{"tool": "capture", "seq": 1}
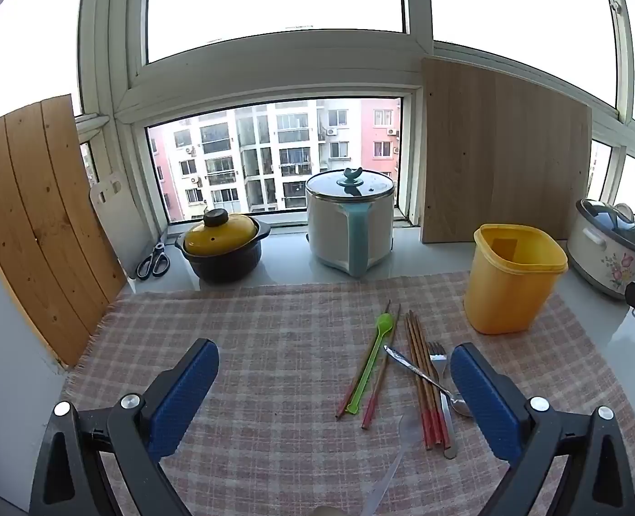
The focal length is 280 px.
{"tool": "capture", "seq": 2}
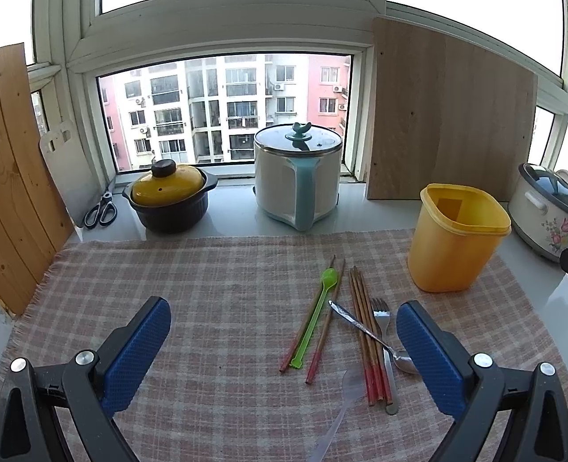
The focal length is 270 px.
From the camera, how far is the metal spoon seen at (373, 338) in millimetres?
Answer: 319 mm
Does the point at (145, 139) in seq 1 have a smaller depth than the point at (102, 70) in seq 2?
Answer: no
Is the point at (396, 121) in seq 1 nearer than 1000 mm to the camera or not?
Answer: yes
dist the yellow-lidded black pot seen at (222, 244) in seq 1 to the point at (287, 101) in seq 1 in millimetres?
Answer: 347 mm
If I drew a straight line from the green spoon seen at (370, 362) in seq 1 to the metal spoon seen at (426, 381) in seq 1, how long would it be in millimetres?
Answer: 80 mm
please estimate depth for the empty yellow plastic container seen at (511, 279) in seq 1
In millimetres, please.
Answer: 292 mm
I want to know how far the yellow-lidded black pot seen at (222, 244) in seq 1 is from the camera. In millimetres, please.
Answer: 476 mm
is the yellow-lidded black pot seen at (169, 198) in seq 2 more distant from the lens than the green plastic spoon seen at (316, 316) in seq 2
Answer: yes
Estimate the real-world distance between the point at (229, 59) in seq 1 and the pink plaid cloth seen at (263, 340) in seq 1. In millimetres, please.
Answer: 540 mm
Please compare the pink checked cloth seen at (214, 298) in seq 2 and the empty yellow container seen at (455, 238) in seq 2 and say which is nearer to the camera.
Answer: the empty yellow container
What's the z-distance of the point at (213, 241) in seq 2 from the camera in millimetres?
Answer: 477 mm
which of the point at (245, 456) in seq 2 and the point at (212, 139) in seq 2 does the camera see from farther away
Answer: the point at (212, 139) in seq 2
